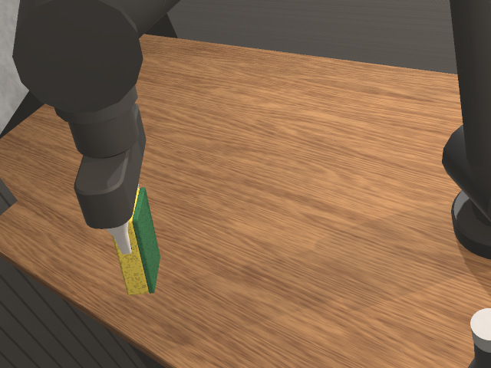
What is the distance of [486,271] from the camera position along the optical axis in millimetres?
790

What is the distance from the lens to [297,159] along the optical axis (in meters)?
1.083

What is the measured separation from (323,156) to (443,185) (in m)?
0.222

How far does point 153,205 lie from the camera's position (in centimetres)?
111.9

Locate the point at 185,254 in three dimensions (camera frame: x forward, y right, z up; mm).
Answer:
(996, -97, -113)

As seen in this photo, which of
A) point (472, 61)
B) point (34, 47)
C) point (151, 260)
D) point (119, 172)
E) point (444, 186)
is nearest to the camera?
point (34, 47)

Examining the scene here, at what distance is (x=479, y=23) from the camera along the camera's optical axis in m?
0.610

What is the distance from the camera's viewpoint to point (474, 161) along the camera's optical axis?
0.740m

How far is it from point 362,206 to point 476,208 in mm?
191

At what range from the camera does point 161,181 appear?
45.86 inches

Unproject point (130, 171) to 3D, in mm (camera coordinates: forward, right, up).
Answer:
(593, -111, 12)

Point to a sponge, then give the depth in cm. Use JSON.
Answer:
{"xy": [143, 250], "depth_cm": 66.1}

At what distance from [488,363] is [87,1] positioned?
423mm

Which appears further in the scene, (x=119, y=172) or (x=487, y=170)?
(x=487, y=170)

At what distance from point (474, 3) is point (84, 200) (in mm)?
415

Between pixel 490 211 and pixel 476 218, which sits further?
pixel 476 218

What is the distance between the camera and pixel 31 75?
0.496 meters

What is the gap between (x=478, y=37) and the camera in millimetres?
621
